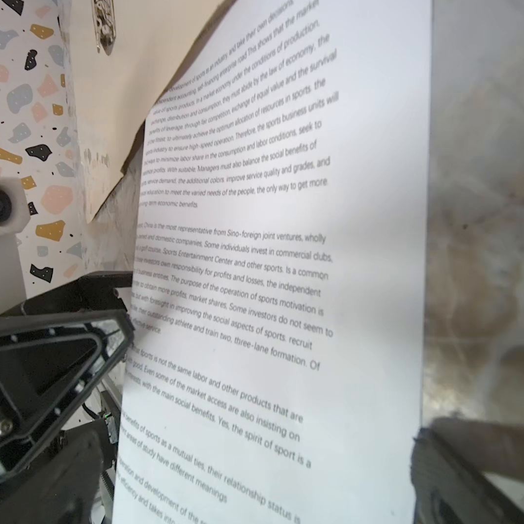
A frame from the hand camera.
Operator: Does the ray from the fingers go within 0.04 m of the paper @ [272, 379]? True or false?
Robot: true
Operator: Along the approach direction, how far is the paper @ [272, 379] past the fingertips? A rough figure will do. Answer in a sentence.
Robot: In the gripper's forward direction, the gap from the tips to the paper @ [272, 379] measures 0.04 m.
